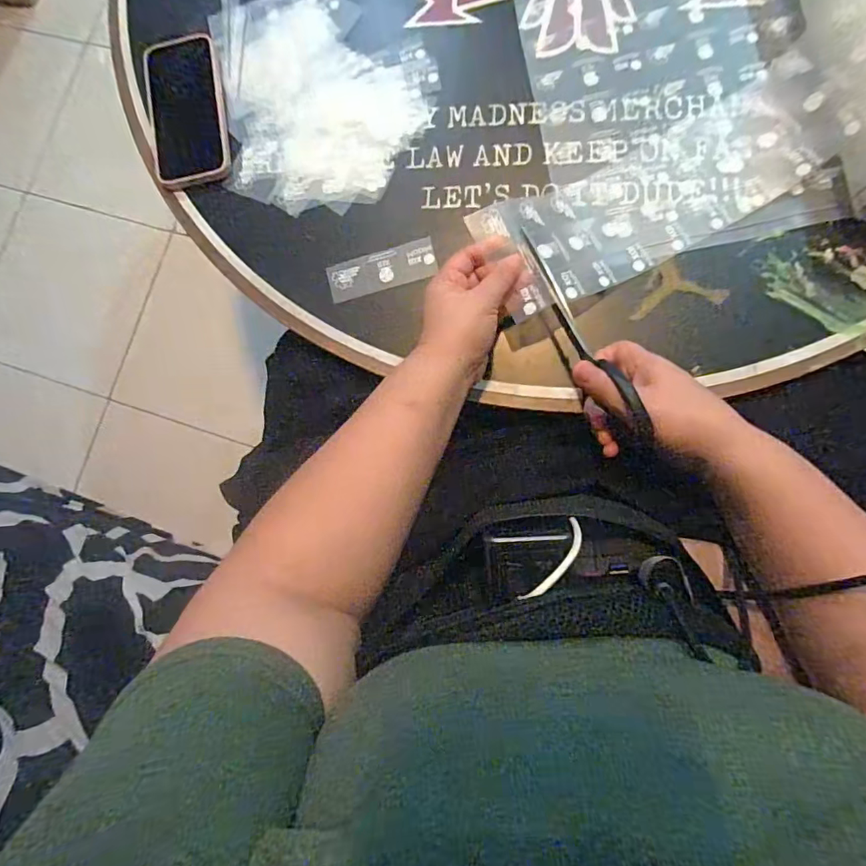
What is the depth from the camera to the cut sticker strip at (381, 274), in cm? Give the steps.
Edge pixels: (328, 285), (435, 255)
True span across the view ~ 10.4 cm
Span in pixels = sqrt((435 - 328)**2 + (285 - 255)**2) = 111 px
Focal length ~ 500 px
Distance from the camera = focal length * true span / span in pixels = 500 * 10.4 / 111 = 46.8 cm
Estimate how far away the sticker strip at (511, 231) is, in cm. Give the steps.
Edge pixels: (493, 204), (545, 311)
True span across the view ~ 9.9 cm
Span in pixels = sqrt((545 - 493)**2 + (311 - 204)**2) = 119 px
Distance from the camera = focal length * true span / span in pixels = 500 * 9.9 / 119 = 41.6 cm
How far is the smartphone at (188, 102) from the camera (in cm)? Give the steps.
Edge pixels: (178, 37), (198, 184)
True span across the view ~ 14.8 cm
Span in pixels = sqrt((198 - 178)**2 + (184 - 37)**2) = 148 px
Distance from the camera = focal length * true span / span in pixels = 500 * 14.8 / 148 = 50.0 cm
